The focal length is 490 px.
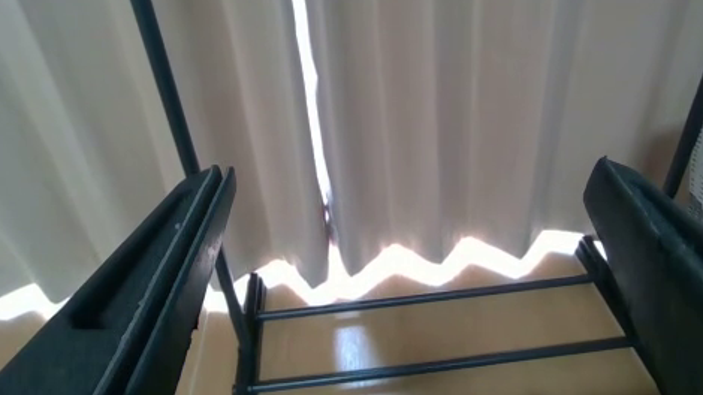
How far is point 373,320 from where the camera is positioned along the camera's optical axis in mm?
1001

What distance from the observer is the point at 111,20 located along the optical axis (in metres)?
0.763

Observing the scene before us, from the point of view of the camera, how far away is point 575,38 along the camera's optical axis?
80.3 cm

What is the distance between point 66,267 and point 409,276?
734 millimetres

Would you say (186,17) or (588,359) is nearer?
(186,17)

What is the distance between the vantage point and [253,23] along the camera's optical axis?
76.6 cm

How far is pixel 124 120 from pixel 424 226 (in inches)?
23.44

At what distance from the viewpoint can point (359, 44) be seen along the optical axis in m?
0.793

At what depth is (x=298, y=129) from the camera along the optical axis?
0.861 m

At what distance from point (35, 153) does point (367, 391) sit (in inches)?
29.01

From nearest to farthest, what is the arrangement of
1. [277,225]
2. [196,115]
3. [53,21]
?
[53,21], [196,115], [277,225]

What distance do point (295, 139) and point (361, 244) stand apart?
0.285m

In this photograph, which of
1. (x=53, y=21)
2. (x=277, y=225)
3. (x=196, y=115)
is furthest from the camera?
(x=277, y=225)

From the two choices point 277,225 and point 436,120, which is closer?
point 436,120

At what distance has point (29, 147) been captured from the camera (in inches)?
35.41

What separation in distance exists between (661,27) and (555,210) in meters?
0.405

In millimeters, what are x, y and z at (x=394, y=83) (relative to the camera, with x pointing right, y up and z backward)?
(71, 196, -835)

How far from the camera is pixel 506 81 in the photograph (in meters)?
0.837

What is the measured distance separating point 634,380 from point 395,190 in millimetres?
550

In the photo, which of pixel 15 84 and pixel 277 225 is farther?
pixel 277 225

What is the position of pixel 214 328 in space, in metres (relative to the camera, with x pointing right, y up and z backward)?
(-0.285, -0.270, -1.027)

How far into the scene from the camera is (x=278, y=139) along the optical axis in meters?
0.887

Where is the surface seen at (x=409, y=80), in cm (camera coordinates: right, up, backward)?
(9.5, 19.8, -82.4)
